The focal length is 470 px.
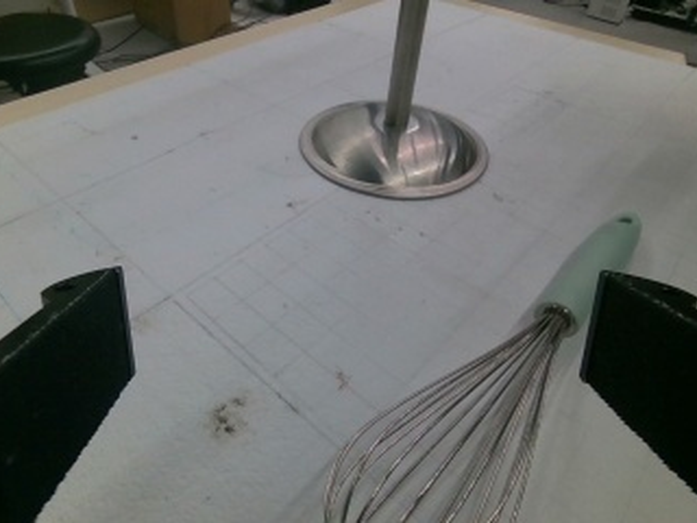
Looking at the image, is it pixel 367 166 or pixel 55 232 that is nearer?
pixel 55 232

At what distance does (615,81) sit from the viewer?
512mm

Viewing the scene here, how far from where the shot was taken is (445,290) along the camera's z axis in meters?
0.274

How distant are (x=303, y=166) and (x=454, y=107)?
0.563ft

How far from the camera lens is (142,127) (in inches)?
14.92

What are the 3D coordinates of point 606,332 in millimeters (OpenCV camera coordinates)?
(48, 13, 92)

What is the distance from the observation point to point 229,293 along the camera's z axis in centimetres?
25.8

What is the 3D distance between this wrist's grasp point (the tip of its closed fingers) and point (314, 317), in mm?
140

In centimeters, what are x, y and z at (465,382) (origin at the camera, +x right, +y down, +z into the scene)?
(5.5, 5.8, 23.1)

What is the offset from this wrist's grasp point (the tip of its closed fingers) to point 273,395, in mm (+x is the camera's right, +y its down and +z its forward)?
(-35, 54, 102)

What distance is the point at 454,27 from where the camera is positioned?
0.605 m

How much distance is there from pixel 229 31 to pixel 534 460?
2.349 meters

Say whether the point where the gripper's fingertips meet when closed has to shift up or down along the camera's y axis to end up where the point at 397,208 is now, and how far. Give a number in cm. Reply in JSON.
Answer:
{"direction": "up", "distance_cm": 4.4}

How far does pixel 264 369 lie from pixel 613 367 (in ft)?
0.542

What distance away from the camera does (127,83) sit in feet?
1.423

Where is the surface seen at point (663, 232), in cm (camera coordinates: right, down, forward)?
(20.8, -2.0, 33.0)

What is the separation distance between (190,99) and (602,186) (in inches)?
13.70

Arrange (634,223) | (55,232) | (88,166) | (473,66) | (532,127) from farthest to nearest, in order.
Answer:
1. (473,66)
2. (532,127)
3. (88,166)
4. (634,223)
5. (55,232)

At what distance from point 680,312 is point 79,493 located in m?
0.204

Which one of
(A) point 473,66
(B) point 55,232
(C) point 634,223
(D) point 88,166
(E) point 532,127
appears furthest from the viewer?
(A) point 473,66

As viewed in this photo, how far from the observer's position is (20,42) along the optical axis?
0.992 m

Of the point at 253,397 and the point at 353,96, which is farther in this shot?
the point at 353,96

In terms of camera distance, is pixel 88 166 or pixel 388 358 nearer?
pixel 388 358

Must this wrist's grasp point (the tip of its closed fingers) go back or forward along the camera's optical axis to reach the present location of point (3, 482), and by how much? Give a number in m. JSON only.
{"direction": "back", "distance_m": 0.060}

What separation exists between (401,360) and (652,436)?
0.520 ft

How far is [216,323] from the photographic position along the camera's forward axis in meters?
0.242

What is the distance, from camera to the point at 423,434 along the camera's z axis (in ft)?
0.689
